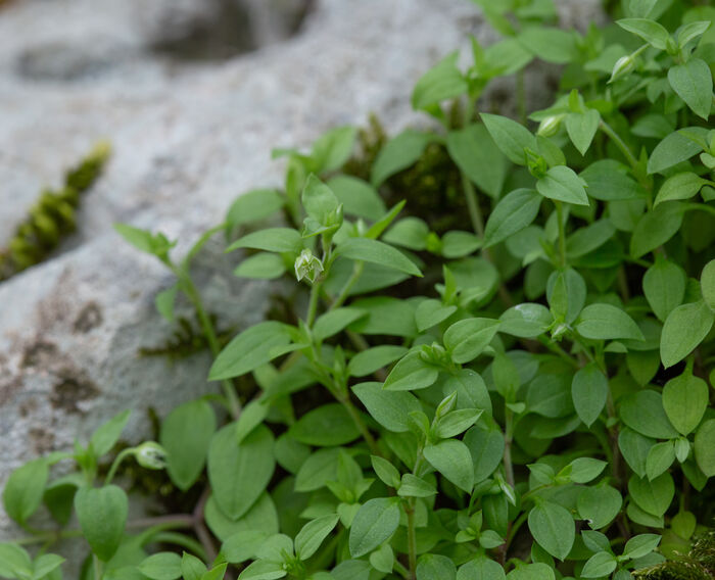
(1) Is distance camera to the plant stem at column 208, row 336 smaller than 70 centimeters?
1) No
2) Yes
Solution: 2
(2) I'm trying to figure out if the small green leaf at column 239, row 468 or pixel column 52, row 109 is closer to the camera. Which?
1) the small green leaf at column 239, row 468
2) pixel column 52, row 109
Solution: 1
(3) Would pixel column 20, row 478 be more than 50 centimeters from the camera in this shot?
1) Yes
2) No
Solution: 2
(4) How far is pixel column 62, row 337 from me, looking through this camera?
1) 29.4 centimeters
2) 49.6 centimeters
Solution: 1
